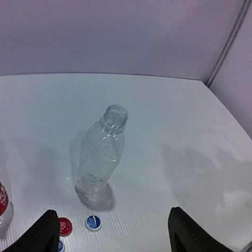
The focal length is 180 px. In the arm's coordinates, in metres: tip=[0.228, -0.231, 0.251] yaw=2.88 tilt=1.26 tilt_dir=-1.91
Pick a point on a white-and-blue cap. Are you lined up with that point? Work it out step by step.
White-and-blue cap: pixel (93, 223)
Spot straight below the gripper: (74, 250)
Error right in the picture ~ 0.029 m
Error up in the picture ~ 0.052 m
Picture right, in the arm's axes = (cos(yaw), sin(yaw)) = (cos(2.88), sin(2.88)) = (-0.966, 0.259)
Picture up, in the arm's axes = (-sin(yaw), cos(yaw)) = (-0.259, -0.966)
Move = error right * picture right + error up * picture up = 0.029 * (-0.966, 0.259) + 0.052 * (-0.259, -0.966) = (-0.041, -0.043) m
New position = tip + move = (0.228, -0.231) + (-0.041, -0.043) = (0.187, -0.274) m
Length of the move = sqrt((-0.041)**2 + (-0.043)**2) = 0.059 m
Lined up (within 0.02 m)? 0.059 >= 0.02, so no
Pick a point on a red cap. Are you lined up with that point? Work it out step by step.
Red cap: pixel (65, 226)
Spot straight below the gripper: (74, 250)
Error right in the picture ~ -0.020 m
Error up in the picture ~ 0.042 m
Picture right, in the arm's axes = (cos(yaw), sin(yaw)) = (cos(2.88), sin(2.88)) = (-0.966, 0.259)
Picture up, in the arm's axes = (-sin(yaw), cos(yaw)) = (-0.259, -0.966)
Move = error right * picture right + error up * picture up = -0.020 * (-0.966, 0.259) + 0.042 * (-0.259, -0.966) = (0.008, -0.046) m
New position = tip + move = (0.228, -0.231) + (0.008, -0.046) = (0.236, -0.277) m
Length of the move = sqrt(0.008**2 + (-0.046)**2) = 0.047 m
Lined up (within 0.02 m)? 0.047 >= 0.02, so no
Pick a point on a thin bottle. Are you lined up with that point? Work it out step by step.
Thin bottle: pixel (100, 157)
Spot straight below the gripper: (74, 250)
Error right in the picture ~ 0.014 m
Error up in the picture ~ 0.109 m
Picture right, in the arm's axes = (cos(yaw), sin(yaw)) = (cos(2.88), sin(2.88)) = (-0.966, 0.259)
Picture up, in the arm's axes = (-sin(yaw), cos(yaw)) = (-0.259, -0.966)
Move = error right * picture right + error up * picture up = 0.014 * (-0.966, 0.259) + 0.109 * (-0.259, -0.966) = (-0.042, -0.102) m
New position = tip + move = (0.228, -0.231) + (-0.042, -0.102) = (0.186, -0.333) m
Length of the move = sqrt((-0.042)**2 + (-0.102)**2) = 0.110 m
Lined up (within 0.02 m)? 0.110 >= 0.02, so no
